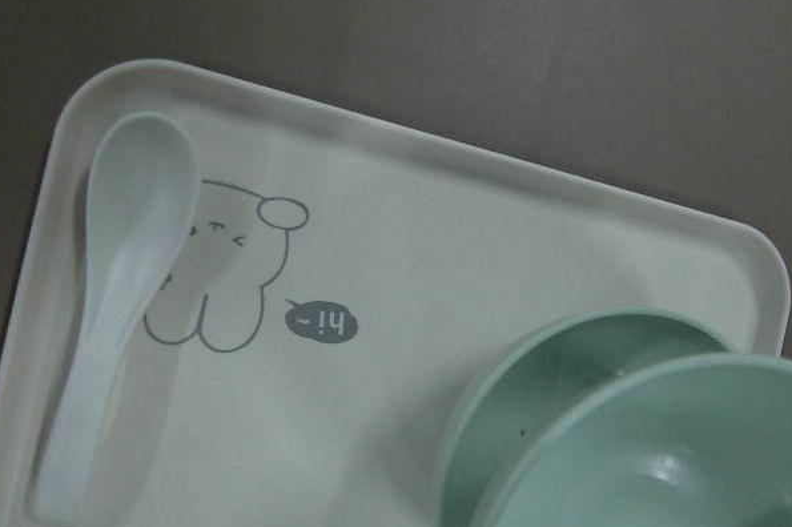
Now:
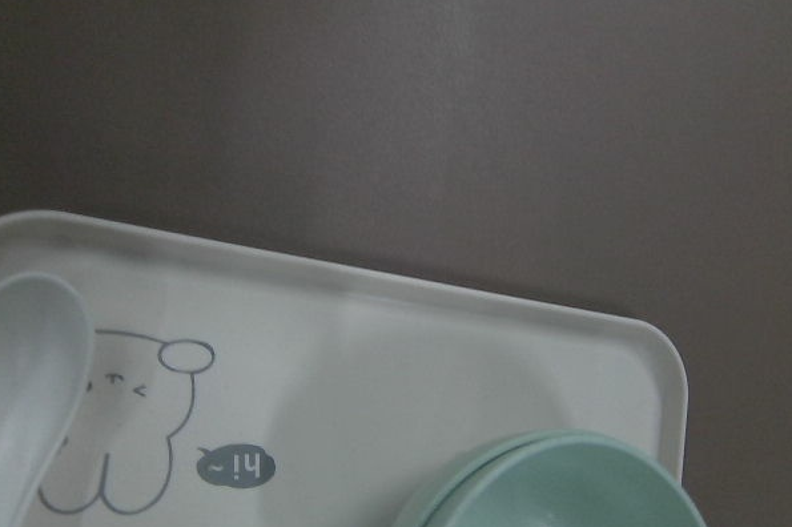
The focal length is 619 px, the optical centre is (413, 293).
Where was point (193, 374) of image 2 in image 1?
[288, 231]
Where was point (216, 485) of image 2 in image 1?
[302, 336]
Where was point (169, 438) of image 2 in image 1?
[262, 288]
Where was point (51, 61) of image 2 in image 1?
out of view
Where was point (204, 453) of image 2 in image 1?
[293, 305]
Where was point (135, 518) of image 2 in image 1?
[228, 357]
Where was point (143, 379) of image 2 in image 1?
[242, 230]
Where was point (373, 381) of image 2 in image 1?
[457, 258]
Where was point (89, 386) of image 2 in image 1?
[193, 231]
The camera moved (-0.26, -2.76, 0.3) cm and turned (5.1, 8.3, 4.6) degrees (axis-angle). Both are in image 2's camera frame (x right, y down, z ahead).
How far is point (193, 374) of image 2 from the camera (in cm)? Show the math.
Same point in image 1: (288, 231)
Lens distortion: small
Corrected for the turn = (288, 231) rotated by (-5.1, -8.3, -4.6) degrees = (189, 299)
Parallax in y = 299 - 374 = -75 px
Pixels from centre = 299 - 293 = 6 px
Depth = (focal length × move down - pixels from centre × move ahead) / parallax = (619 × (-2.76) - 6 × 0.3) / (-75) = (-1708.44 - 1.8) / (-75) = -1710.24 / (-75) = 22.8 cm
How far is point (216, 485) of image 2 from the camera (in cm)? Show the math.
Same point in image 1: (302, 336)
Lens distortion: small
Corrected for the turn = (302, 336) rotated by (-5.1, -8.3, -4.6) degrees = (211, 408)
Parallax in y = 408 - 485 = -77 px
Pixels from centre = 408 - 293 = 115 px
Depth = (focal length × move down - pixels from centre × move ahead) / parallax = (619 × (-2.76) - 115 × 0.3) / (-77) = (-1708.44 - 34.5) / (-77) = -1742.94 / (-77) = 22.6 cm
